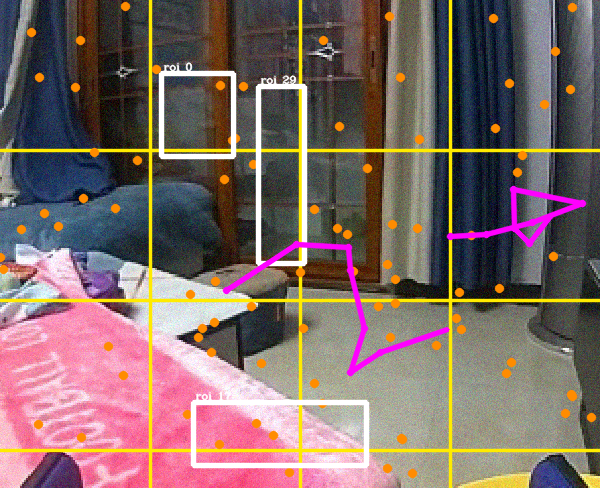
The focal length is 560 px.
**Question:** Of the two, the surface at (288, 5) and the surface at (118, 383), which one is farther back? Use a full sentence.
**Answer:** Given the surface at (288, 5) and the surface at (118, 383), the farther one from the lens is the surface at (288, 5).

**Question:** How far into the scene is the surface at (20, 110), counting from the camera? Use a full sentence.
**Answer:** Relative to the camera, the surface at (20, 110) sits at a depth of 2.47 m.

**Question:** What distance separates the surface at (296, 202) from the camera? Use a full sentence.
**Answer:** The distance from the camera to the surface at (296, 202) is 2.69 m.

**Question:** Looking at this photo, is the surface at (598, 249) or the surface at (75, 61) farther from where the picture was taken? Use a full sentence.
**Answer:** Comparing the surface at (598, 249) with the surface at (75, 61), the object at greater depth is the surface at (75, 61).

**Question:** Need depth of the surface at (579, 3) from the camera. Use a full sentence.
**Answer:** The distance between the lens and the surface at (579, 3) is 1.54 m.

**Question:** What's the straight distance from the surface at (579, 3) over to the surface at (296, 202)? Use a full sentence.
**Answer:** distance from the surface at (579, 3) to the surface at (296, 202) is roughly 1.60 m

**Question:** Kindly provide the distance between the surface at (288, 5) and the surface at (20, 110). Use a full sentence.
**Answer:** The surface at (288, 5) and the surface at (20, 110) sit about 1.40 m from each other.

